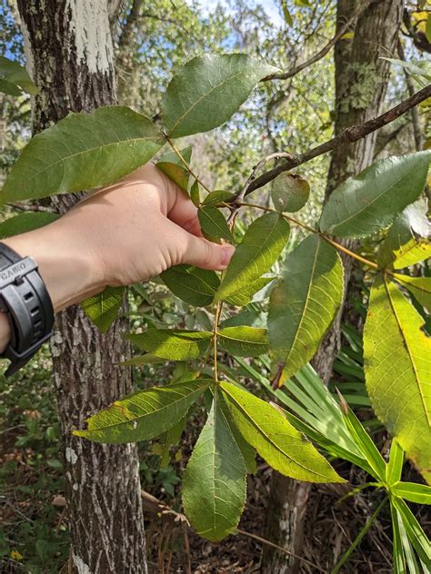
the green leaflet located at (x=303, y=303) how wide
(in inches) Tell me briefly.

Just about 1.7 inches.

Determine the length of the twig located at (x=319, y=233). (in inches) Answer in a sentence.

It comes to about 4.5 inches.

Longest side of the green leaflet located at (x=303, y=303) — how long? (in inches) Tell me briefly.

3.8 inches, roughly.

